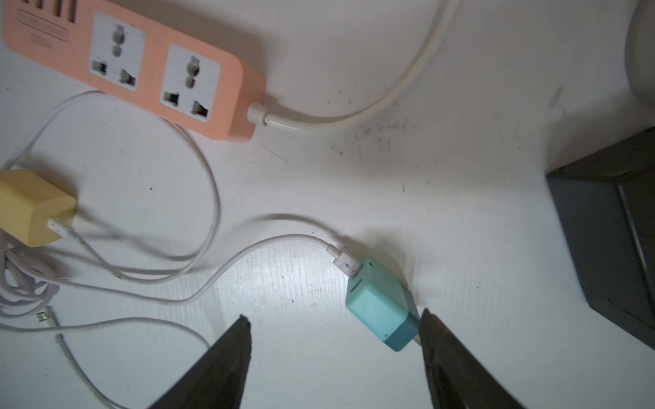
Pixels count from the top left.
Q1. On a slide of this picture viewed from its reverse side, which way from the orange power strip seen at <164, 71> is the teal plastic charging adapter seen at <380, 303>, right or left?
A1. left

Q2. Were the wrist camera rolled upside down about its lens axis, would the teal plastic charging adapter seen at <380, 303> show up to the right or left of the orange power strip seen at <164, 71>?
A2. left

